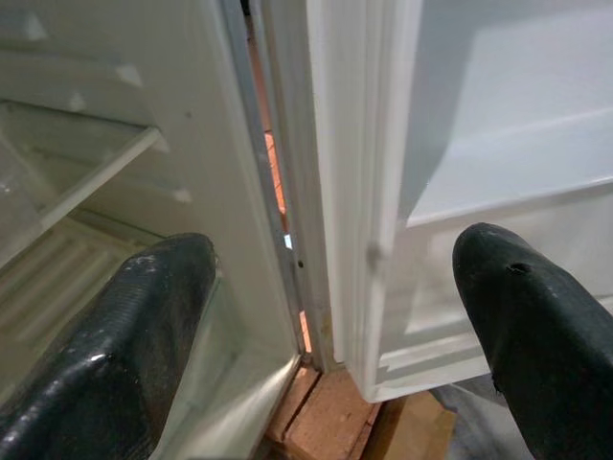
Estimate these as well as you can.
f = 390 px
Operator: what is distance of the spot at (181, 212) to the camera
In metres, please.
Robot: approximately 0.439 m
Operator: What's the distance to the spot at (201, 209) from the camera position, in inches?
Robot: approximately 16.5 in
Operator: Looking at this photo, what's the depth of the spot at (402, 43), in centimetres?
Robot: approximately 17.6 cm
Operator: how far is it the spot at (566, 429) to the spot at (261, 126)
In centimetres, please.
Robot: approximately 28.6 cm
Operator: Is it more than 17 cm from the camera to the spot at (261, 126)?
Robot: yes
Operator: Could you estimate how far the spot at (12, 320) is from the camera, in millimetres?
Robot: approximately 415 mm
